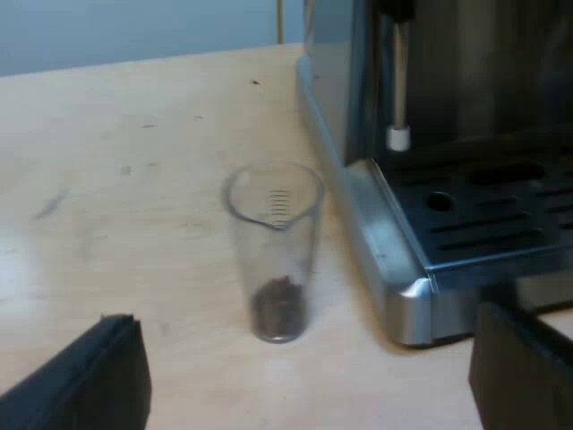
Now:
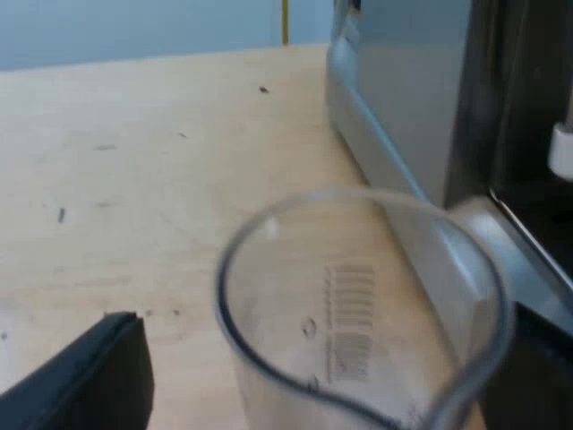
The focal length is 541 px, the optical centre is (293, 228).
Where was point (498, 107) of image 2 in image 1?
[367, 112]
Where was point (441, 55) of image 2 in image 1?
[340, 83]
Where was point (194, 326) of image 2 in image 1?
[210, 233]
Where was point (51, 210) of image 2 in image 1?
[119, 167]
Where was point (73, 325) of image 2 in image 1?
[142, 232]
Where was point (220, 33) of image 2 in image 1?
[226, 17]
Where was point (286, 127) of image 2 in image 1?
[269, 111]
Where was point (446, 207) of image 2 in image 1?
[346, 165]
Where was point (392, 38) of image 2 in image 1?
[323, 66]
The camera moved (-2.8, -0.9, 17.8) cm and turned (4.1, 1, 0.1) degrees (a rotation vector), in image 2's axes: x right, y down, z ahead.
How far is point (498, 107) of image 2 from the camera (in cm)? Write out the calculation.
In image 1: (367, 112)
Lens distortion: small
Corrected for the turn = (367, 112) rotated by (-4.1, -1, -0.1) degrees = (356, 152)
Shift in x = 356 - 498 = -142 px
Pixels from centre = 356 - 293 = 63 px
Depth = (focal length × move right - pixels from centre × move ahead) / shift = (541 × (-2.8) - 63 × 17.8) / (-142) = (-1514.8 - 1121.4) / (-142) = -2636.2 / (-142) = 18.6 cm
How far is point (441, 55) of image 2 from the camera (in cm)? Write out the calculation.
In image 1: (340, 83)
Lens distortion: small
Corrected for the turn = (340, 83) rotated by (-4.1, -1, -0.1) degrees = (330, 124)
Shift in x = 330 - 441 = -111 px
Pixels from centre = 330 - 293 = 37 px
Depth = (focal length × move right - pixels from centre × move ahead) / shift = (541 × (-2.8) - 37 × 17.8) / (-111) = (-1514.8 - 658.6) / (-111) = -2173.4 / (-111) = 19.6 cm
